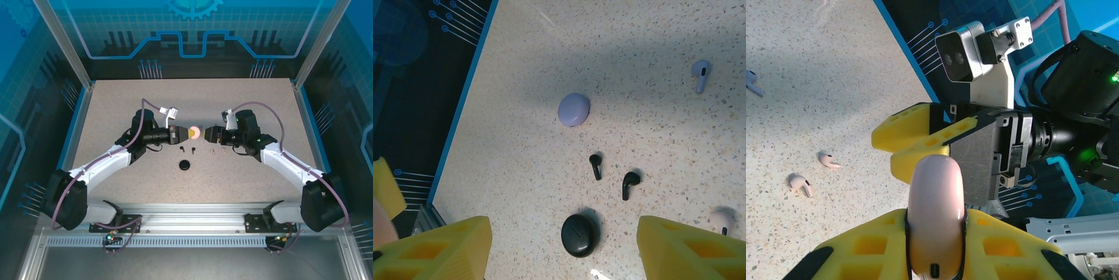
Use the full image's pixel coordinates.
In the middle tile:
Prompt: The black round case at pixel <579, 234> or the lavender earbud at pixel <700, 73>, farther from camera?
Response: That's the black round case.

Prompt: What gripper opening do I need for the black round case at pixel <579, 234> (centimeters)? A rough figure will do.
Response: The black round case at pixel <579, 234>: about 5 centimeters.

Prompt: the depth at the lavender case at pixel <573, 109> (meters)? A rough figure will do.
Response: I'd estimate 0.32 meters.

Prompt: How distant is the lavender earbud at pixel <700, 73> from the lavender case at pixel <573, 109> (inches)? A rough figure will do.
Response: Somewhere around 6 inches.

